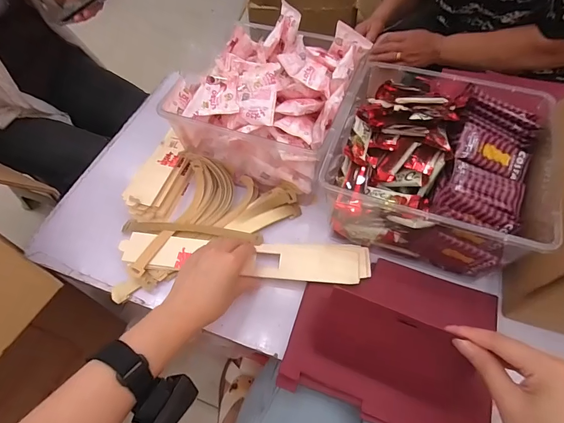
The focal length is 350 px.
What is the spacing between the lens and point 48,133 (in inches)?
27.51

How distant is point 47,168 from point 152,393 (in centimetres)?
58.6

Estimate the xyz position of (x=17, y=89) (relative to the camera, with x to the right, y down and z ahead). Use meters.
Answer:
(-0.533, -0.246, 0.685)

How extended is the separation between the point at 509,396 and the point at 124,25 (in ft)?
5.15

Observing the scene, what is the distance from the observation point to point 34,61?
28.94 inches

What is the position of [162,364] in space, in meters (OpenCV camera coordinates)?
(-0.117, 0.148, 0.340)

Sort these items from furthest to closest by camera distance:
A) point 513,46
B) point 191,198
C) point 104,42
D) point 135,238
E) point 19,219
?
point 104,42, point 19,219, point 513,46, point 191,198, point 135,238

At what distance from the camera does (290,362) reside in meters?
0.42

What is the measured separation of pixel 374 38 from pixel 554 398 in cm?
77.1

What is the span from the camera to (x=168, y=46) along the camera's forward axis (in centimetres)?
159.0

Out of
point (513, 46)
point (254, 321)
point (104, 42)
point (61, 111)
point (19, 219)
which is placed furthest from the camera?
point (104, 42)

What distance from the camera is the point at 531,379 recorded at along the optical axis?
29.7 centimetres

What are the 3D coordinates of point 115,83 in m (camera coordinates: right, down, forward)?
(-0.448, -0.344, 0.924)

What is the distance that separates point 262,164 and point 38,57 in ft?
2.00

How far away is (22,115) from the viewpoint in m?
0.74

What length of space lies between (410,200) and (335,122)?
138mm

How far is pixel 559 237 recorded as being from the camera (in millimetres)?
363

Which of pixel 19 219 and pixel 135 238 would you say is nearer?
pixel 135 238

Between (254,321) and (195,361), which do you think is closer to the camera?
(254,321)

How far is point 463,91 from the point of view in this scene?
50.3 centimetres

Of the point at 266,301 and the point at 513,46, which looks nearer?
the point at 266,301

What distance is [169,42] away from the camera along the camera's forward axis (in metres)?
1.59

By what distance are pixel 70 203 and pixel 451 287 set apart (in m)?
0.62
